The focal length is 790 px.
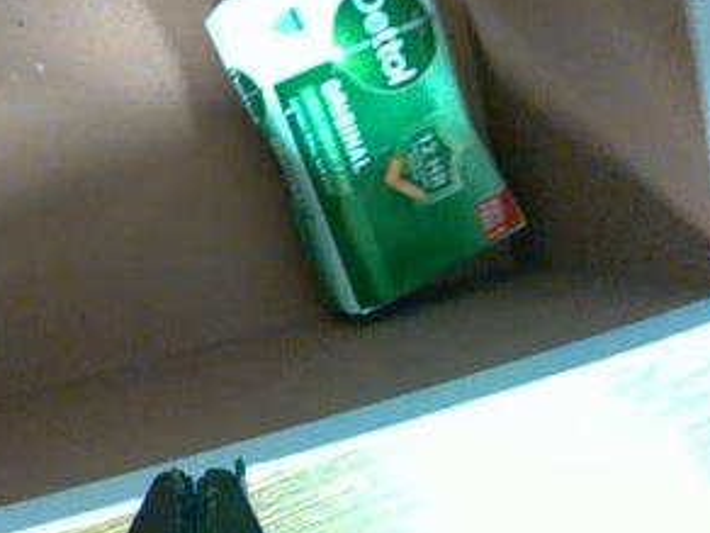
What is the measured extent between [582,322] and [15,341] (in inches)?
5.55

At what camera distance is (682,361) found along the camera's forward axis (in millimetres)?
279

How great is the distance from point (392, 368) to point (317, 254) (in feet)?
0.165

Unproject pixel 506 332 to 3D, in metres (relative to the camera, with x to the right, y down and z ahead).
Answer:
(0.033, 0.015, 0.188)

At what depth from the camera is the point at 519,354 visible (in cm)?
17.1

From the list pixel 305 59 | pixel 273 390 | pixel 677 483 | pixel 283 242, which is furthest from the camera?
pixel 677 483

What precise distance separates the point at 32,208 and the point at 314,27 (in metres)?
0.088

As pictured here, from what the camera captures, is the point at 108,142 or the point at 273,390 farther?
the point at 108,142

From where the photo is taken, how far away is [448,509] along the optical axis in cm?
25.3

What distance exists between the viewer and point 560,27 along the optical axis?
0.684 feet

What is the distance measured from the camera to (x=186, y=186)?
216 mm

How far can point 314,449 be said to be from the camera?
0.143 metres

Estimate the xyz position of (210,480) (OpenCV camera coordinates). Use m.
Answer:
(-0.017, 0.024, 0.089)

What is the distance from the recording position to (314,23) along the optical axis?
20.0 centimetres

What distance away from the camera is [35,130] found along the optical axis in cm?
20.0

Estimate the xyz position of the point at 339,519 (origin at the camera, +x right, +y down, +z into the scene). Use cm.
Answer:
(-0.6, 7.5, 24.0)

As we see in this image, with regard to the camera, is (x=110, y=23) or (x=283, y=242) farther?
(x=283, y=242)

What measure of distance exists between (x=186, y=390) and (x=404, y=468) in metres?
0.087

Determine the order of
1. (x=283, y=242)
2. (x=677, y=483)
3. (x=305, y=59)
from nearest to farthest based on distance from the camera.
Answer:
(x=305, y=59) < (x=283, y=242) < (x=677, y=483)

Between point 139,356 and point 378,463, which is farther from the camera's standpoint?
point 378,463

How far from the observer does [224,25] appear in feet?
0.656

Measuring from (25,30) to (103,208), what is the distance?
0.171 ft

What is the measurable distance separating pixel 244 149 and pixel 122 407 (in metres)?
0.081
